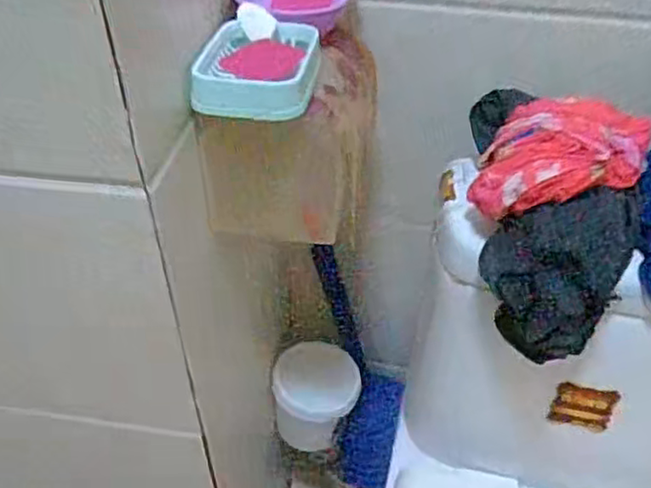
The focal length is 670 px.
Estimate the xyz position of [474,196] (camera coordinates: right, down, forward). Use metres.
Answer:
(0.135, -0.043, 0.609)

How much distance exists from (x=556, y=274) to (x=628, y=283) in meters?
0.065

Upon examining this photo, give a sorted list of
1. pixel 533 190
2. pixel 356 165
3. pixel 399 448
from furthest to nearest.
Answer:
pixel 356 165 → pixel 399 448 → pixel 533 190

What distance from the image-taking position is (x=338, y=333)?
975 millimetres

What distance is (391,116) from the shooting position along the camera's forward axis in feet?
3.003

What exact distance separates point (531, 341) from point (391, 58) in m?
0.448

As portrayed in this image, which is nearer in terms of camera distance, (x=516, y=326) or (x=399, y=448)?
(x=516, y=326)

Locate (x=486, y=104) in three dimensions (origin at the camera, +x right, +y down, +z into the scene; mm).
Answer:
(169, -146, 706)

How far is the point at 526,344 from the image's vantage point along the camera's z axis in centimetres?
59.9

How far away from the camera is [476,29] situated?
842 mm

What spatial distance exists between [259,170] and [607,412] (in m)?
0.517

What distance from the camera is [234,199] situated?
2.991 ft

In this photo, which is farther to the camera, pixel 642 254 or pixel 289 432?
pixel 289 432

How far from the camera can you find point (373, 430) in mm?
996

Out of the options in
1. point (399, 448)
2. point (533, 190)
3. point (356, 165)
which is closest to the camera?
point (533, 190)

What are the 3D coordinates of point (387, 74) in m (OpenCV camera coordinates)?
(0.083, -0.226, 0.893)

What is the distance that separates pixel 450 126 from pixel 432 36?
0.120 metres

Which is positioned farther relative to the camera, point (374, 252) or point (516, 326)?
point (374, 252)

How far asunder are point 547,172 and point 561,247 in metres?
0.079

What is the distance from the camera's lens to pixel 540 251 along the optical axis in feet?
1.999

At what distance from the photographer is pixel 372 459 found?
100.8cm

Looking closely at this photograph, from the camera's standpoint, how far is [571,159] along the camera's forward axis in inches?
22.61

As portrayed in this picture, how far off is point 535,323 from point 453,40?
421mm
